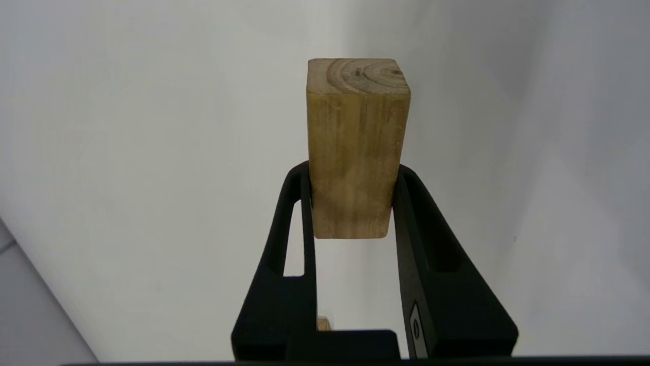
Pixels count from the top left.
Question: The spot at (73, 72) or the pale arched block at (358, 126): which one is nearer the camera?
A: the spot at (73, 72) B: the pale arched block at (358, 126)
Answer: B

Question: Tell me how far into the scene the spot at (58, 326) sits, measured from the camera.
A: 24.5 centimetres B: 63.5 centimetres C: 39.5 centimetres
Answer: C

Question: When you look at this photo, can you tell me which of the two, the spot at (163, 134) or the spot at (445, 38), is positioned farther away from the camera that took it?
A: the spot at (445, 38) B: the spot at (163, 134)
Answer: B

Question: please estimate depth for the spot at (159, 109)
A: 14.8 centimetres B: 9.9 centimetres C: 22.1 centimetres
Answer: C

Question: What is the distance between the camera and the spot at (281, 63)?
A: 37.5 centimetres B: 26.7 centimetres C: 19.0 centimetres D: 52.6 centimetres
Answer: C

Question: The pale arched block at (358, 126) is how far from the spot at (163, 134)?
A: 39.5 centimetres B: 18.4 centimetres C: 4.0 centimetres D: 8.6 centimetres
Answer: B

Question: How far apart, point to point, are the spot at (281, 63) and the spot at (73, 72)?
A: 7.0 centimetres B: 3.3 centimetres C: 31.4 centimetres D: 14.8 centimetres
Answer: D

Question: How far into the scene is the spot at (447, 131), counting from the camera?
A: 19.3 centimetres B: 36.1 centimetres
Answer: A

